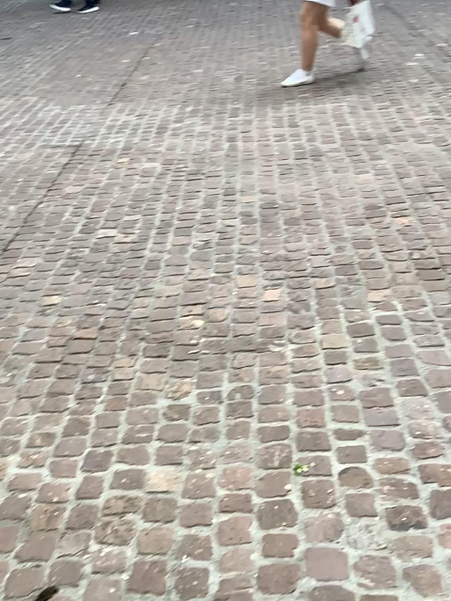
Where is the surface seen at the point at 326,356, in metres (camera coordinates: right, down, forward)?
(0.35, 0.20, 2.72)

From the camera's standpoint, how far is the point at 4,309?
3283 millimetres

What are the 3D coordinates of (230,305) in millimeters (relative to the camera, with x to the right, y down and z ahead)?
(18, 19, 3140)

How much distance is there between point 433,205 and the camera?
3.93 metres

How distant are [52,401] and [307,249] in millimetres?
1451

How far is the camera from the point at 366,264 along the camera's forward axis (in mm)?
3368

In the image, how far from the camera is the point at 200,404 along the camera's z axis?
2538 millimetres

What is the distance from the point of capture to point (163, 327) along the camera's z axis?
3.02m

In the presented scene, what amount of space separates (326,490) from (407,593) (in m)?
0.40

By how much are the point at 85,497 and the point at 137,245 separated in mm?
1801

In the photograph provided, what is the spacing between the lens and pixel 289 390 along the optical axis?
8.40 feet

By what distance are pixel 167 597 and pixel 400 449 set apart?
31.5 inches

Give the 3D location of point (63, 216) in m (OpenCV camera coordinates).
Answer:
(-0.88, -0.45, 4.24)

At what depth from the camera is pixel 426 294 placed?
308 centimetres

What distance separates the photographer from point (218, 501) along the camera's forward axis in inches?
83.3

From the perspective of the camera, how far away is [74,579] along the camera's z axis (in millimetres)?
1897
